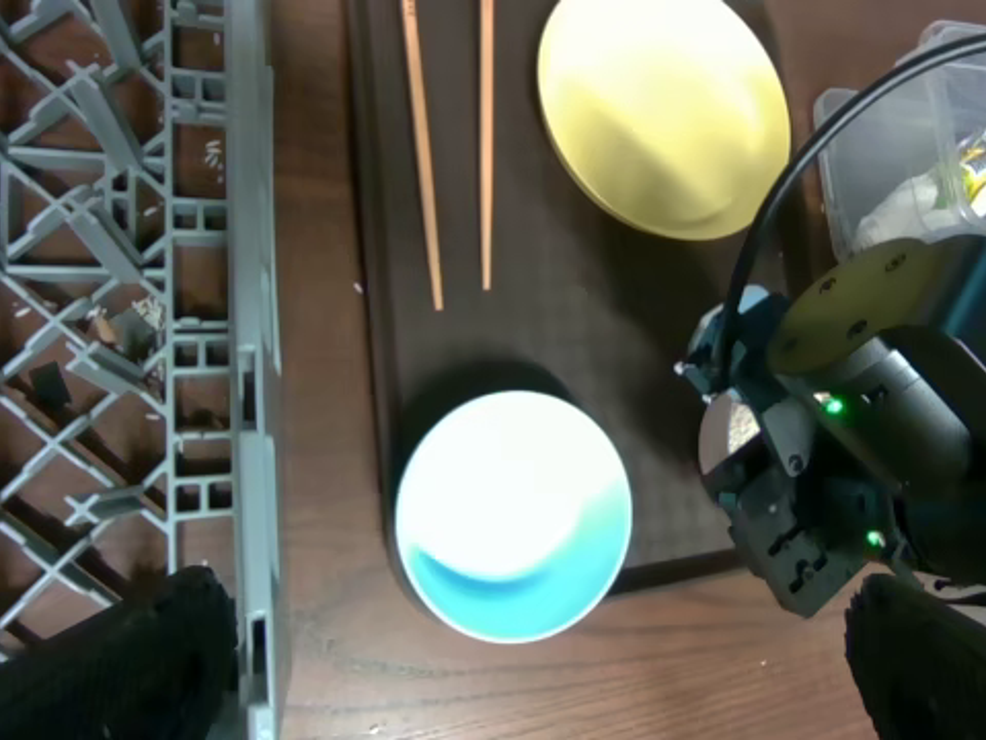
Q: Which way is the yellow plate seen at column 660, row 85 from the fingertips, left or right, and how far (m)? Just the number. Count left as positive.
A: -0.080
Q: For the hand to aim right at the yellow plate seen at column 660, row 85, up or down according to its camera?
A: up
